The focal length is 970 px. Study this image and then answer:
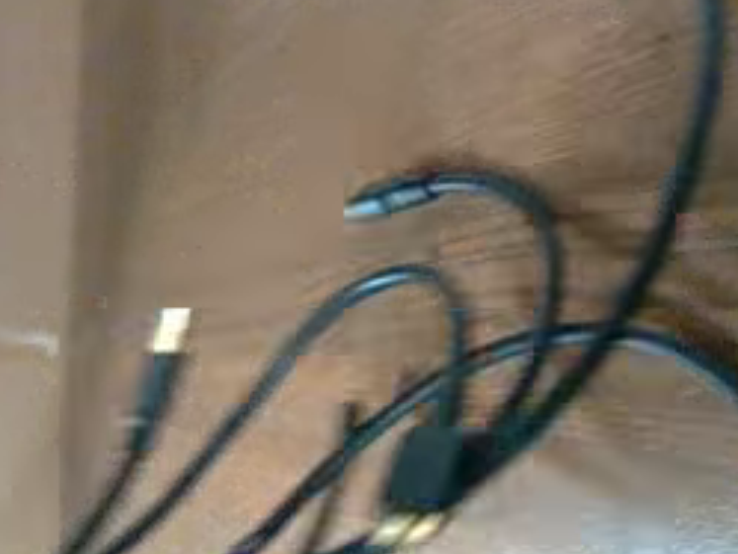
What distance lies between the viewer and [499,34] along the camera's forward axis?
0.30 metres

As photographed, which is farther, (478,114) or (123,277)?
(123,277)

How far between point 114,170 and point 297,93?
16.34 inches

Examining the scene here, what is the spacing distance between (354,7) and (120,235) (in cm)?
44.0

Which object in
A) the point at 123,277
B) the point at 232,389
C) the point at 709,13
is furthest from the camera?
the point at 123,277

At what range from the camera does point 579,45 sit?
262 millimetres

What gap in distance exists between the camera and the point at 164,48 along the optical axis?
69.1 cm

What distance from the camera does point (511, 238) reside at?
0.29 metres

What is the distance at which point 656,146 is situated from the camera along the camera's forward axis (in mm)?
231

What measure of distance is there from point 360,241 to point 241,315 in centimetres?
14.3

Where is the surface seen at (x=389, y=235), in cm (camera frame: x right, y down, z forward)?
(0.9, -1.5, 35.9)

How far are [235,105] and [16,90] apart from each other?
0.53 m

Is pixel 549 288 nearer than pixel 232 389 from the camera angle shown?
Yes

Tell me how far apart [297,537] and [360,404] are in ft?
0.28

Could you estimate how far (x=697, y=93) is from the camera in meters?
0.22

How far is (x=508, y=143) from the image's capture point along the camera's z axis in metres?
0.29

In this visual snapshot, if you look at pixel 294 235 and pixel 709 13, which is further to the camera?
pixel 294 235

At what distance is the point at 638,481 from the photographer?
0.743ft

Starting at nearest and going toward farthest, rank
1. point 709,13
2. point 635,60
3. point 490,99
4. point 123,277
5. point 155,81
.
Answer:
point 709,13 → point 635,60 → point 490,99 → point 155,81 → point 123,277

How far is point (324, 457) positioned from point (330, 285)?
0.07 metres

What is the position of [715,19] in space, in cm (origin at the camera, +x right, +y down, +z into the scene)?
(7.9, -5.8, 21.5)

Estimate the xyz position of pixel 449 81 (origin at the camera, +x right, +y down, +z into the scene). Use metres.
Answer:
(0.028, -0.065, 0.327)

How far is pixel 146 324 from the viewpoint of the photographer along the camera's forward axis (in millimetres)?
696
